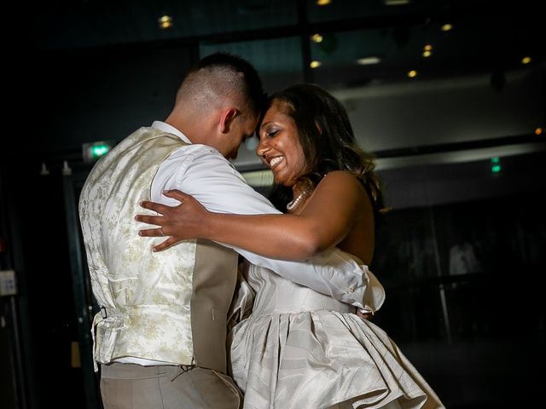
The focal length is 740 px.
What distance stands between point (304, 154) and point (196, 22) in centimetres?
257

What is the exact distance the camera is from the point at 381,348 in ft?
6.40

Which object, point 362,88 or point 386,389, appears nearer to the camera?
point 386,389

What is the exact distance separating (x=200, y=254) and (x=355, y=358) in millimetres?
470

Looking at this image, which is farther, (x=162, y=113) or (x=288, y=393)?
(x=162, y=113)

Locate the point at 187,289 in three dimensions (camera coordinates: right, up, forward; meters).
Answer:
(-0.21, -0.20, 1.78)

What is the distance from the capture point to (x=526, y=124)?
4.54 meters

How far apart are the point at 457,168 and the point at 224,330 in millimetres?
2939

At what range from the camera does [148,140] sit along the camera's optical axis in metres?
1.97

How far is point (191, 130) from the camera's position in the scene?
6.98 ft

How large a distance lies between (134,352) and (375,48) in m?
3.24

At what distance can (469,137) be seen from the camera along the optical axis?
4512mm

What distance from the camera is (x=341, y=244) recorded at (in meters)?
2.16

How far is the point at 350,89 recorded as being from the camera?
4.55 m

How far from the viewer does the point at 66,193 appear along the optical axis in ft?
15.0

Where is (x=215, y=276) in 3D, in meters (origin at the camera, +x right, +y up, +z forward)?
(-0.14, -0.18, 1.86)

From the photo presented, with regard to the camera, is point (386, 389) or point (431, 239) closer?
point (386, 389)

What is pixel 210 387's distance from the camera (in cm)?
183

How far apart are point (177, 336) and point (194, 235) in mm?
245

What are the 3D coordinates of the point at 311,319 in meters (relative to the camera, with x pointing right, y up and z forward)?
(0.10, -0.31, 2.00)

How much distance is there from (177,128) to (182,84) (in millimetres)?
193
